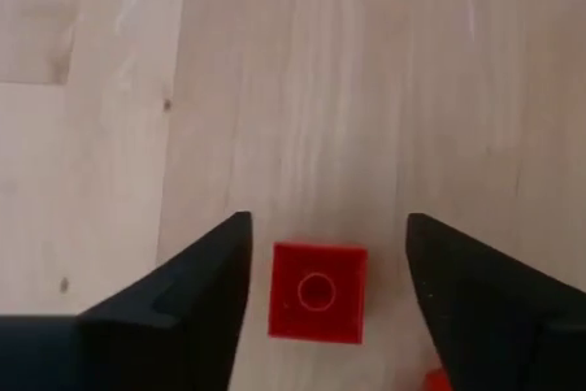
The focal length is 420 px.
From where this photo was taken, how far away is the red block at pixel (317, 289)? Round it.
The camera sees the red block at pixel (317, 289) at a depth of 14 cm.

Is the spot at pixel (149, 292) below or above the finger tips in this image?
The spot at pixel (149, 292) appears below the finger tips in the image.

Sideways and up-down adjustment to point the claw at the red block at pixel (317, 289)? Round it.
The gripper is lined up with the red block at pixel (317, 289) once it moves 0 cm left and 3 cm down.

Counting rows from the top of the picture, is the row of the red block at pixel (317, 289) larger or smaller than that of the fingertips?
The row number is larger for the red block at pixel (317, 289).

